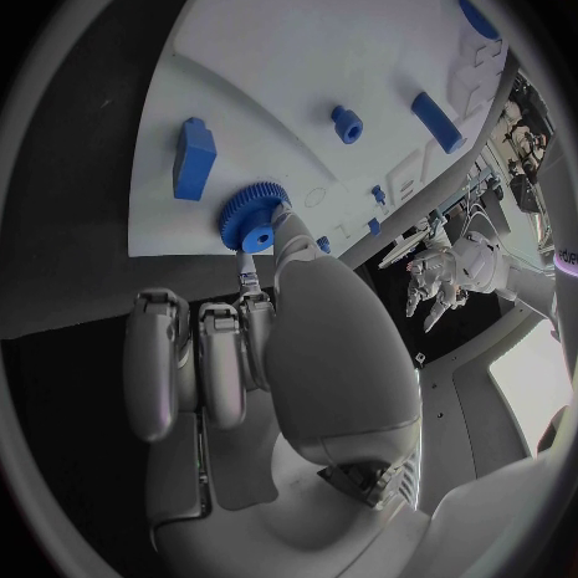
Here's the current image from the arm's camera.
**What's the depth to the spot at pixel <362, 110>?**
roughly 0.080m

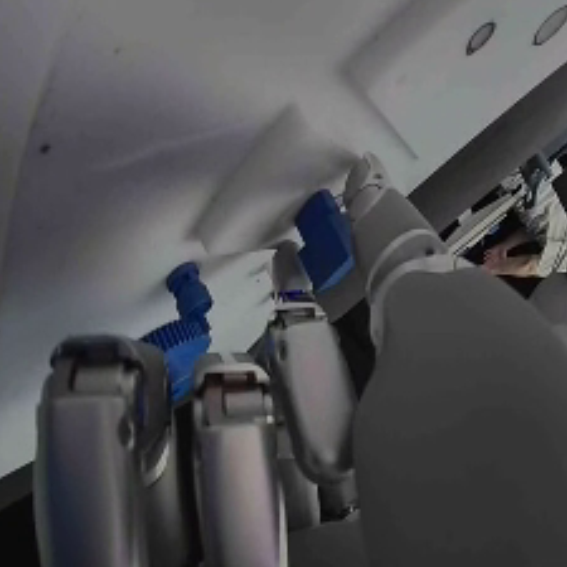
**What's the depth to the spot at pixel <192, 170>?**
roughly 0.093m

